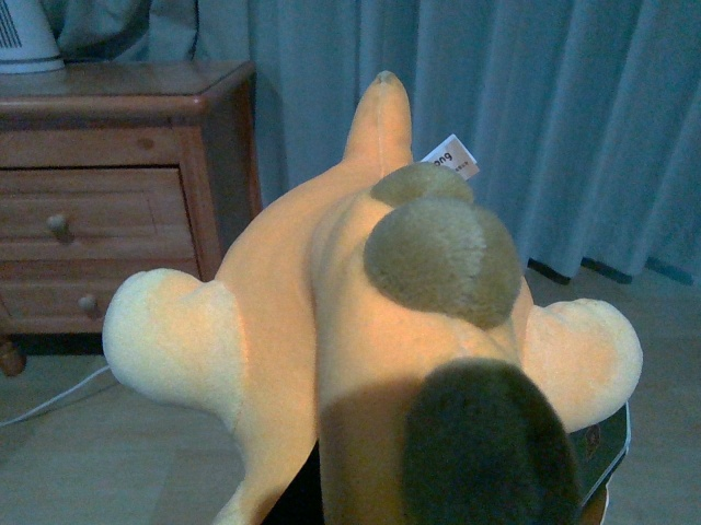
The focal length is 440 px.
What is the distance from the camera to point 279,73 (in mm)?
881

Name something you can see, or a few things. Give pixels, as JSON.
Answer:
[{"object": "orange-yellow plush animal", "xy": [328, 306]}]

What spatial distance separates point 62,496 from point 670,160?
1.211 meters

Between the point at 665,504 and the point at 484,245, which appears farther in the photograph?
the point at 665,504

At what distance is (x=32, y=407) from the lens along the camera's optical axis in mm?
750

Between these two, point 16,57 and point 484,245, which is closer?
point 484,245

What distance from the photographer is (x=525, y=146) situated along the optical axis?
0.924 meters

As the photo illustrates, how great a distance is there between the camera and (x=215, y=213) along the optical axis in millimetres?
647

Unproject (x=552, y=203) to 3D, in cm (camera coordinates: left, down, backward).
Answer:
(-45.6, -14.3, -97.9)

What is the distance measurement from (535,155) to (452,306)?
0.966 m

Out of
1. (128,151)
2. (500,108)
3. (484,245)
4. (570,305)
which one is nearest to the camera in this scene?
(484,245)

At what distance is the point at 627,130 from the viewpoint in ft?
2.900

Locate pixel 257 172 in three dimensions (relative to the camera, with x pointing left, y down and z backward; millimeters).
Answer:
(203, -209, -957)

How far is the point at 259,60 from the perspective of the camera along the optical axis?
0.868 meters

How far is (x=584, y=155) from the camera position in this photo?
35.31 inches

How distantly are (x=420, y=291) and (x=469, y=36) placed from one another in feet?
2.961

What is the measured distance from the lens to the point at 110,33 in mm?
839

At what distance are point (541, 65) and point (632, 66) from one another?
0.153 metres
